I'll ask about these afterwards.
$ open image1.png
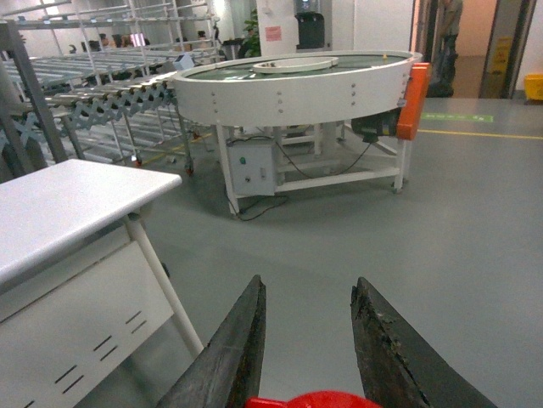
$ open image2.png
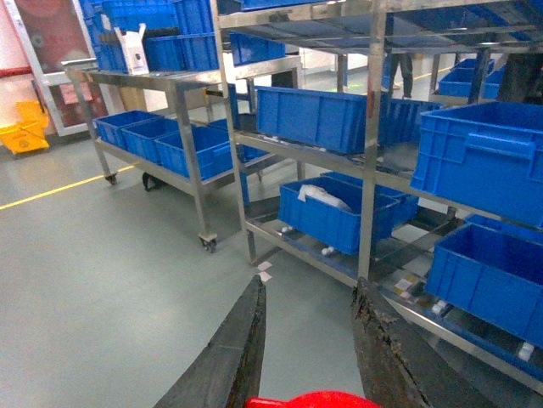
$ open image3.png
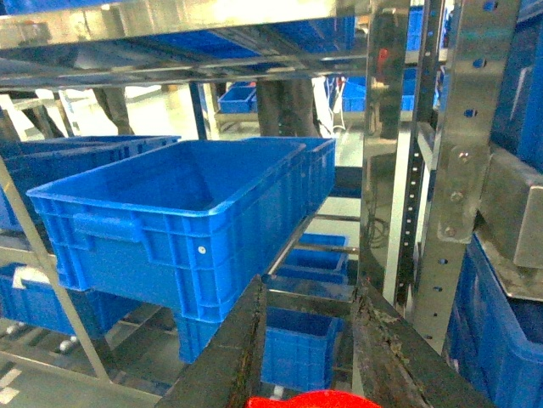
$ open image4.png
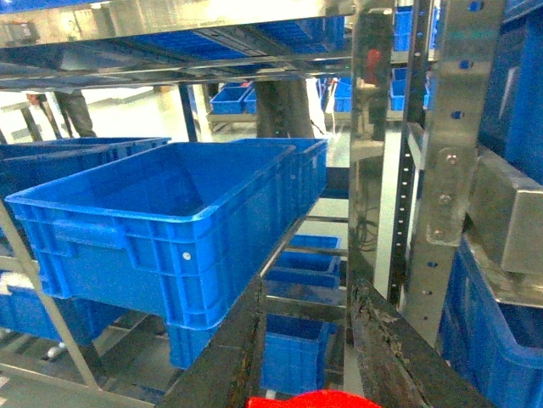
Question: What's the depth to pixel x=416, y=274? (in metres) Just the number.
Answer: 0.482

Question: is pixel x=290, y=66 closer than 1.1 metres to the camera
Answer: yep

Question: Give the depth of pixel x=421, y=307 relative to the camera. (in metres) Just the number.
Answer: 0.507

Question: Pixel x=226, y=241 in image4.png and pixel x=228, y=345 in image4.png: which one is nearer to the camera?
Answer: pixel x=228, y=345 in image4.png

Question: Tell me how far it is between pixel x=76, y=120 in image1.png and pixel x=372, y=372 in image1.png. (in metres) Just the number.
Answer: 2.482

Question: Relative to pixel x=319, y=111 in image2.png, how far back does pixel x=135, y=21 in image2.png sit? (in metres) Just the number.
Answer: 0.776

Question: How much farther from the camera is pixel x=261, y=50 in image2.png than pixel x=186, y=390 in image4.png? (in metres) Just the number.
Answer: 1.667

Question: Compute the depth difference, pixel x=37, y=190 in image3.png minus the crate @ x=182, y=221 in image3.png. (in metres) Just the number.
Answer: 0.103

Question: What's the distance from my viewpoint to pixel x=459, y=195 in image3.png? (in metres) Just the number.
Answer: 0.420

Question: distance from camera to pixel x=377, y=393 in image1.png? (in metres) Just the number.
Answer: 0.079

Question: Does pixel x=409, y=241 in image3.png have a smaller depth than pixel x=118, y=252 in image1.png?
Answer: nope

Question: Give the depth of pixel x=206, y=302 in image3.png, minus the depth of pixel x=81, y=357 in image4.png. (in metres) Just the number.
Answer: -0.360

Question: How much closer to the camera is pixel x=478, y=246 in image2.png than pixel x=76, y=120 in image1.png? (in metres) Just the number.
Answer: 0.889

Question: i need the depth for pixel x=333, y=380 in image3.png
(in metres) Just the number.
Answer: 0.857

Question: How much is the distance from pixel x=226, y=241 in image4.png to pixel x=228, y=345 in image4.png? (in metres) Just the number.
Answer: 0.404

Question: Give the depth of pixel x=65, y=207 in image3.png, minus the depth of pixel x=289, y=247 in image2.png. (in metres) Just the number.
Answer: -0.891

